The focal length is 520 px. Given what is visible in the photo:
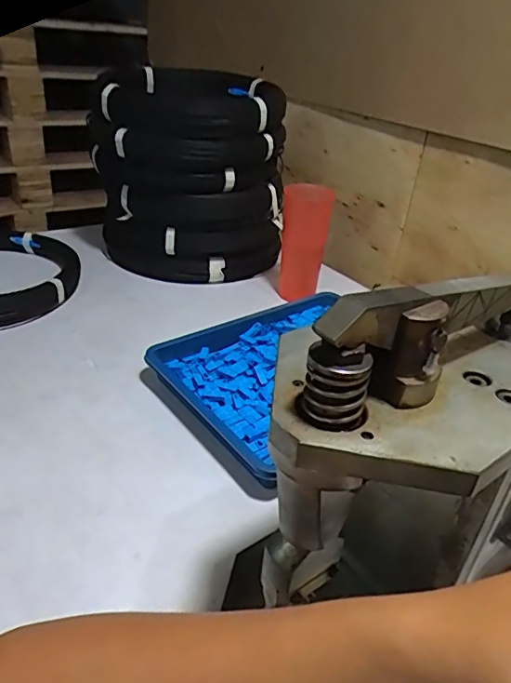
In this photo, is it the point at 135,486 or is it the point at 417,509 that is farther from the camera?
the point at 135,486

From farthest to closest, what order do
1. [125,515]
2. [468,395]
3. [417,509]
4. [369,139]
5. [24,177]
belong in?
[24,177]
[369,139]
[125,515]
[417,509]
[468,395]

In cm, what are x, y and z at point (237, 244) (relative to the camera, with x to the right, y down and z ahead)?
(-2.9, -15.6, 83.7)

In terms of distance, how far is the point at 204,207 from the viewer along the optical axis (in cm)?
77.7

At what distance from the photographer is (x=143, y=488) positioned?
0.478 metres

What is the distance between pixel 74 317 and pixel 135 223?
18.0 cm

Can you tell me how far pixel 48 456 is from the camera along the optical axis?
49.7cm

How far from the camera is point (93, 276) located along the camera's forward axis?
0.794 m

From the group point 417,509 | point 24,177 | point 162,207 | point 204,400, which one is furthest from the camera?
point 24,177

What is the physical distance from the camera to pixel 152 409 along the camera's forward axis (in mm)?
586

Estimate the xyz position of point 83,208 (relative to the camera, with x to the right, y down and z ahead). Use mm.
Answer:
(-494, -379, 1493)

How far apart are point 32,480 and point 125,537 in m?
0.107

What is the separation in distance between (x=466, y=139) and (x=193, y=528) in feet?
2.235

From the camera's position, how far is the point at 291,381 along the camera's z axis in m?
0.270

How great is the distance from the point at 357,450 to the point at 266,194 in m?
0.650

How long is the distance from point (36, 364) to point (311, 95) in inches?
31.44

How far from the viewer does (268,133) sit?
30.09 inches

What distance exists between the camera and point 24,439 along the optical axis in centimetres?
51.3

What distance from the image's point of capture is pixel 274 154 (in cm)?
78.9

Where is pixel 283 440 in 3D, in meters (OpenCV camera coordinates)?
(0.013, 0.045, 0.238)

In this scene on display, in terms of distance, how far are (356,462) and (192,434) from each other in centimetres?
34.6

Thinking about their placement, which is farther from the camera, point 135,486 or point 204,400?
point 204,400

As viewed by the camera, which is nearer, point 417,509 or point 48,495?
point 417,509
